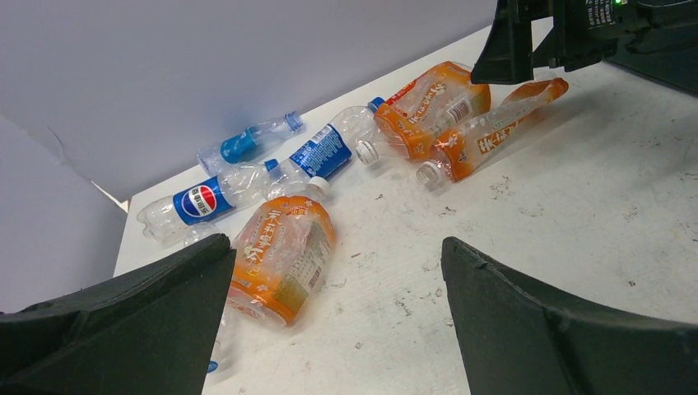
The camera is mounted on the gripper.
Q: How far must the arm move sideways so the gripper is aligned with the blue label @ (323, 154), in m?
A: left 0.031 meters
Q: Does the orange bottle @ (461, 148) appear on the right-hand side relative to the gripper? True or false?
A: true
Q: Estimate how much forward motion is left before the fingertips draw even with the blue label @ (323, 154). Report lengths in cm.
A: 29.0 centimeters
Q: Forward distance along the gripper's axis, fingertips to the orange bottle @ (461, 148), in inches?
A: 9.4 inches
